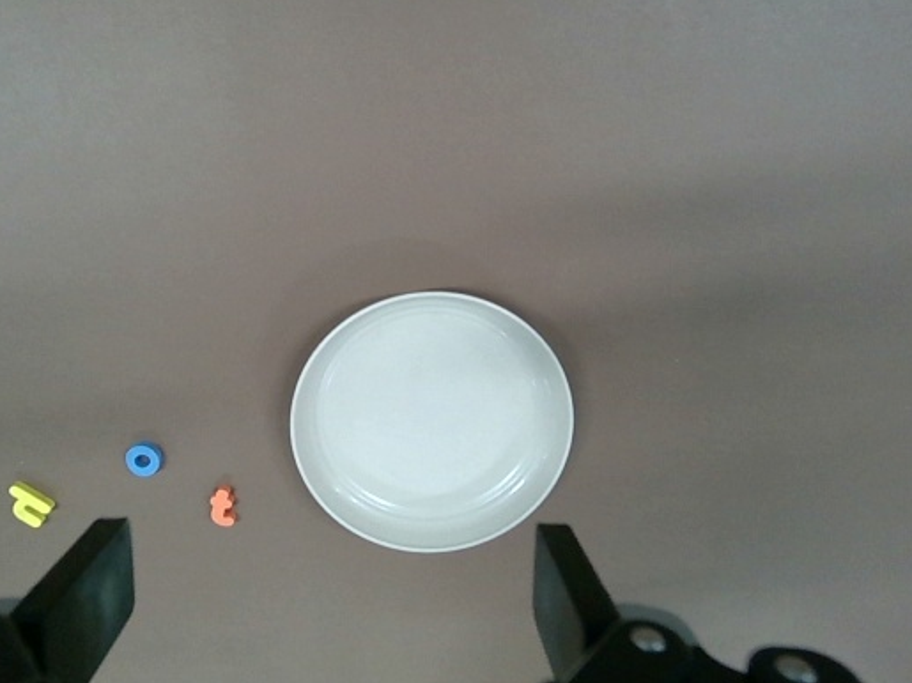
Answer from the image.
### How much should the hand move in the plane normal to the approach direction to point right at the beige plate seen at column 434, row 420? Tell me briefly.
It's 50mm right and 74mm down.

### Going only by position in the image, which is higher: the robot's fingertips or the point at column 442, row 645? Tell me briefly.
The robot's fingertips are higher in the image.

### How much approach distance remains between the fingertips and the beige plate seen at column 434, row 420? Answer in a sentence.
The along-axis distance from the fingertips to the beige plate seen at column 434, row 420 works out to 329mm.

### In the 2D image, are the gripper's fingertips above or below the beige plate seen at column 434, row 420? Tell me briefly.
In the 2D image, the gripper's fingertips are below the beige plate seen at column 434, row 420.

